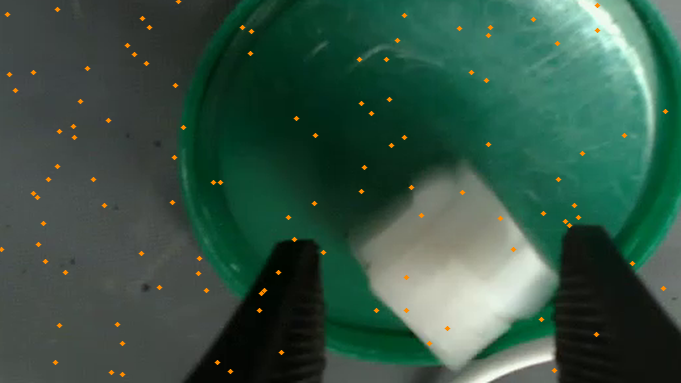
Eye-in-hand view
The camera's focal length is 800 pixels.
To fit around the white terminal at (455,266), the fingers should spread 1.1 inches.
